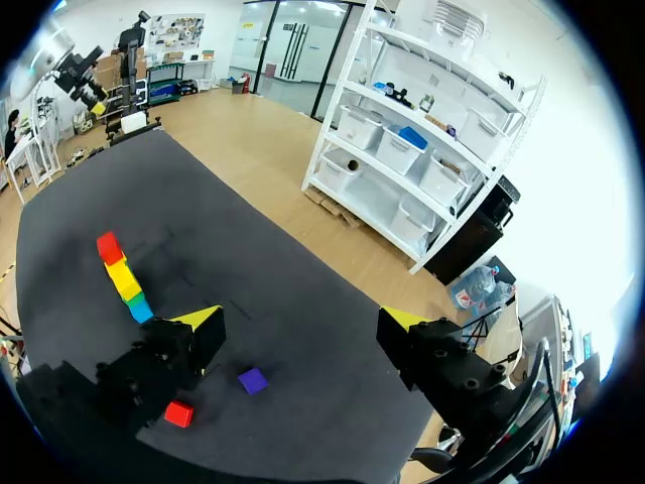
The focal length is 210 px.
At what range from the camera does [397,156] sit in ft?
3.847

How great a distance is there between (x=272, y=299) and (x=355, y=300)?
0.509 ft

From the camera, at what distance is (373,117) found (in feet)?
3.994

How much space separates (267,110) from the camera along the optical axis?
2806 mm

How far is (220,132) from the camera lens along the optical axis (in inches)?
80.45

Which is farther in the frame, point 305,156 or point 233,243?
point 305,156

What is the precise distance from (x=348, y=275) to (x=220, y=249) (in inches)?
41.92

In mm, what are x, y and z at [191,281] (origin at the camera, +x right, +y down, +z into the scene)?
(-198, 79, 317)

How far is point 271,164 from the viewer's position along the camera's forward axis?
1.887 metres

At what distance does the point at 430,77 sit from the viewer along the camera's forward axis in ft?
3.441

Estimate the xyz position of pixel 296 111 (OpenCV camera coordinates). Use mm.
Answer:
(-203, -2045, 3092)

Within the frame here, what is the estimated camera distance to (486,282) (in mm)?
1131

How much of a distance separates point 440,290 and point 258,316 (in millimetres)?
1632

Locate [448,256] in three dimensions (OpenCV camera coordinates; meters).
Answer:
(1.066, 0.163, 1.368)

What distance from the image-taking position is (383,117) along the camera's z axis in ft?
4.501

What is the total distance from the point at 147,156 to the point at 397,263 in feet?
5.320

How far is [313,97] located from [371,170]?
1.956m

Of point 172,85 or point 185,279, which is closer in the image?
point 185,279

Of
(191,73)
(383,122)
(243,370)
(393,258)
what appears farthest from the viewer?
(191,73)

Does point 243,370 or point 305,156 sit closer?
point 243,370

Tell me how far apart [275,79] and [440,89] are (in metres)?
3.014

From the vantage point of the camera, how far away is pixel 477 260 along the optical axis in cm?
123.0

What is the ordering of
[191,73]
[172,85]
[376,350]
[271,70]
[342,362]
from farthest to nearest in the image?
[271,70], [191,73], [172,85], [376,350], [342,362]
